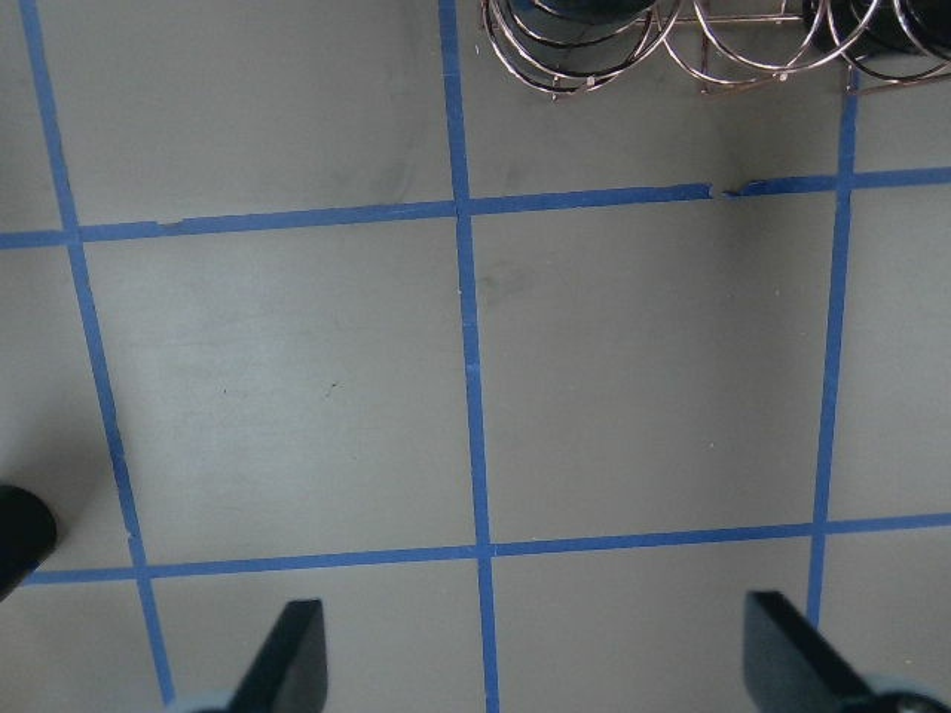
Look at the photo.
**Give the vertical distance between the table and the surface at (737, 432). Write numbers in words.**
Zero centimetres.

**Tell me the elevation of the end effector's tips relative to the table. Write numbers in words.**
Thirty centimetres.

